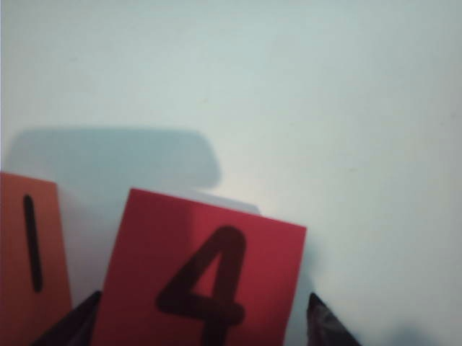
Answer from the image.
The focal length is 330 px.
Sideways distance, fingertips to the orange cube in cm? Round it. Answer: left by 6 centimeters
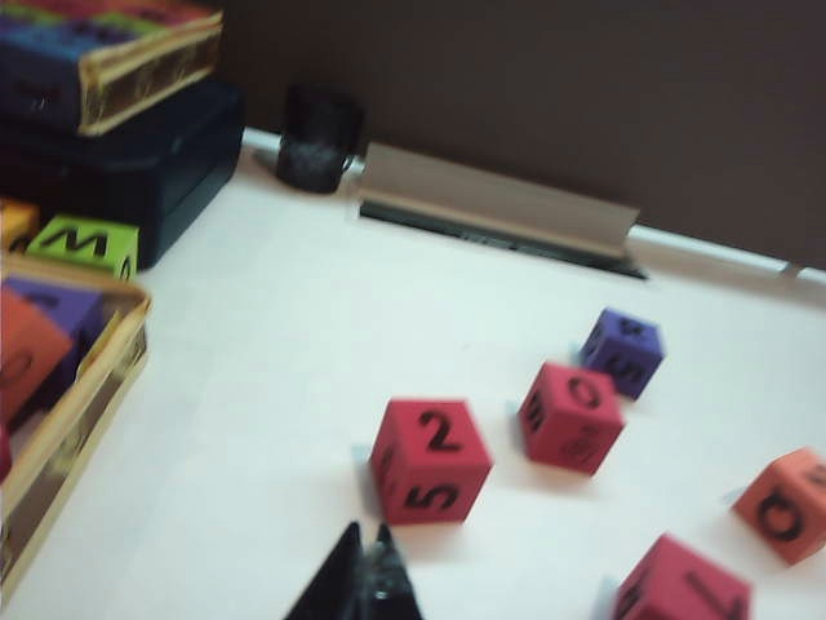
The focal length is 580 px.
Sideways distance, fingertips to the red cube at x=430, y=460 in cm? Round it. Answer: right by 1 centimeter
